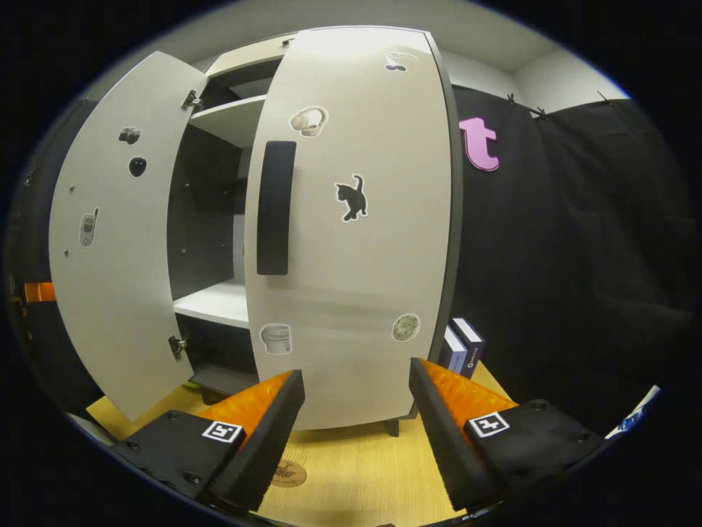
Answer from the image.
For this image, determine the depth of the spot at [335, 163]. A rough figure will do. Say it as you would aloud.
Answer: Eighteen centimetres.
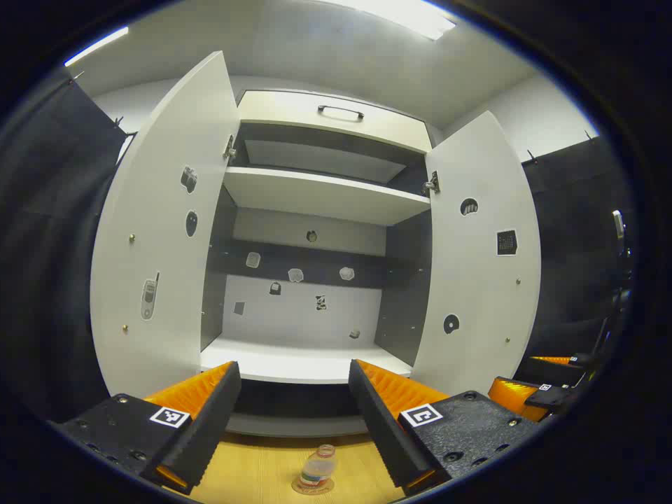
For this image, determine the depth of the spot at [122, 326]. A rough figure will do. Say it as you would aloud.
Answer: Twelve centimetres.
